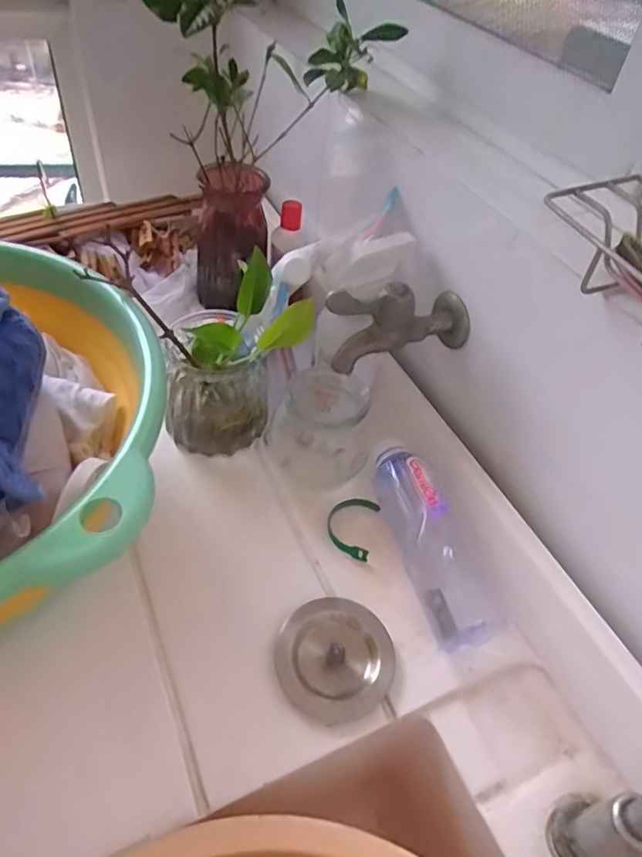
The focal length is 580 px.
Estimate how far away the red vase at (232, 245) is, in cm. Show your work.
Opposite edges: (234, 163), (232, 311)
True size ≈ 17.2 cm
Size in pixels = √((234 − 232)² + (311 − 163)²) = 148 px
Distance from the camera = focal length × true size ÷ size in pixels = 580 × 17.2 ÷ 148 = 67.4 cm
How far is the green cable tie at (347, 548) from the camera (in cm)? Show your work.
Opposite edges: (368, 499), (353, 559)
True size ≈ 5.4 cm
Size in pixels = √((368 − 353)² + (559 − 499)²) = 62 px
Distance from the camera = focal length × true size ÷ size in pixels = 580 × 5.4 ÷ 62 = 50.5 cm
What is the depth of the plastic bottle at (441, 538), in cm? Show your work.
Opposite edges: (388, 447), (476, 643)
True size ≈ 17.7 cm
Size in pixels = √((476 − 388)² + (643 − 447)²) = 215 px
Distance from the camera = focal length × true size ÷ size in pixels = 580 × 17.7 ÷ 215 = 47.7 cm
